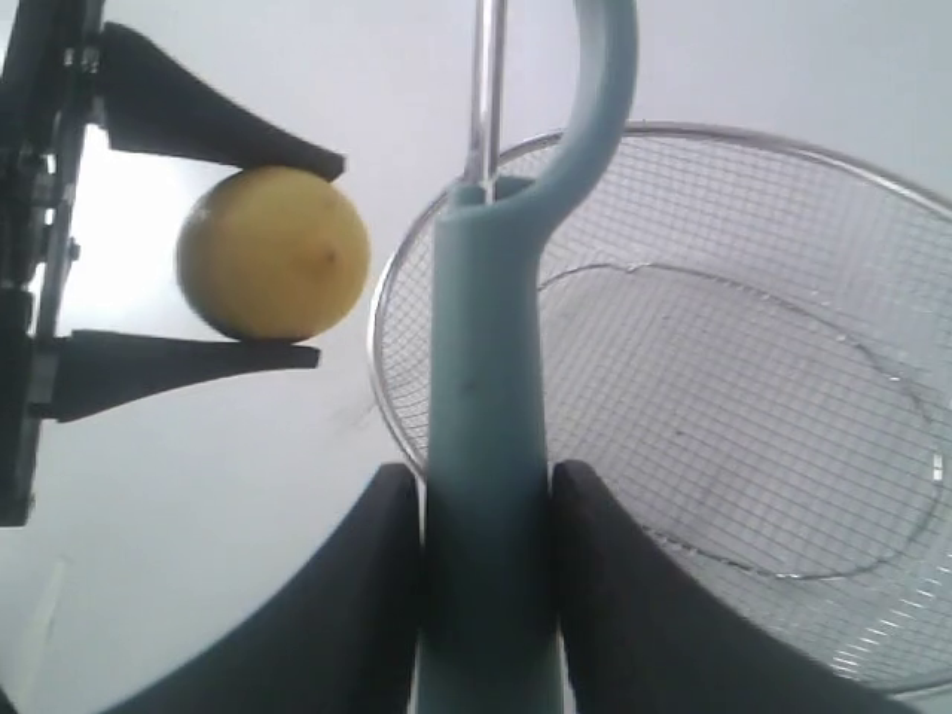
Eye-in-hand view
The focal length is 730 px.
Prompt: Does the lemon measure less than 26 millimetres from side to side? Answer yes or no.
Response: No

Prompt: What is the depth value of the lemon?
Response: 211 millimetres

